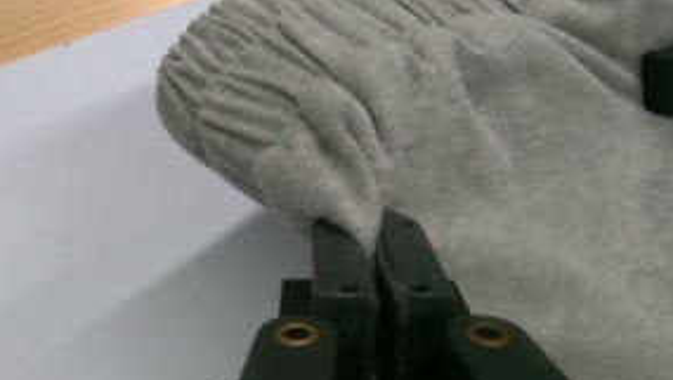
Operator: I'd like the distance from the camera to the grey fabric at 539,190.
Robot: 155 mm
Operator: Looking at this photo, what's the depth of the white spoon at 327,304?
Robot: not in frame
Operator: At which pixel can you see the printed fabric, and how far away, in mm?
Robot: no printed fabric visible
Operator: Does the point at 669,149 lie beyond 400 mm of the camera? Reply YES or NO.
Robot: NO
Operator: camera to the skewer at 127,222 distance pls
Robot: not found
